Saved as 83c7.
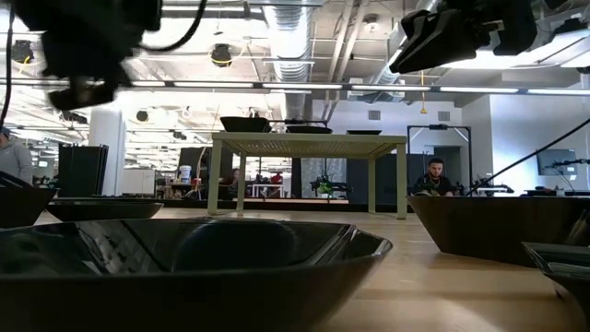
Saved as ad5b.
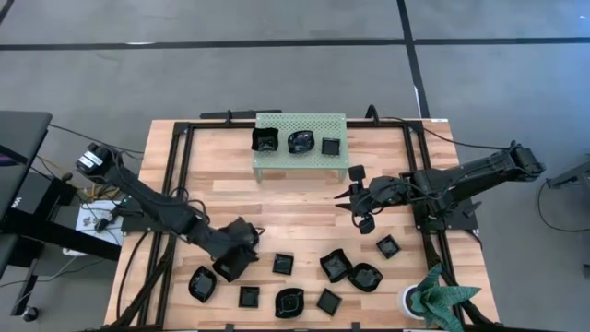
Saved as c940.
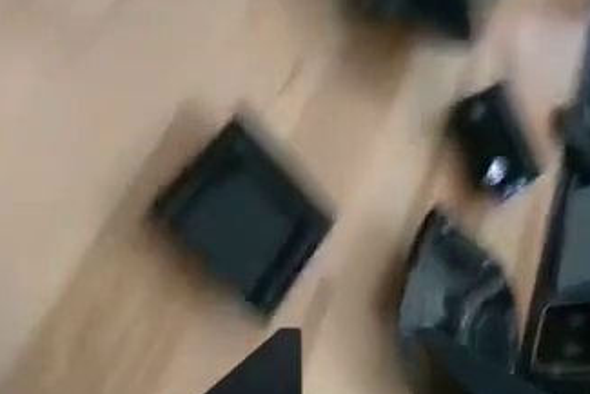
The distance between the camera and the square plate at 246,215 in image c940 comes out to 23.1cm.
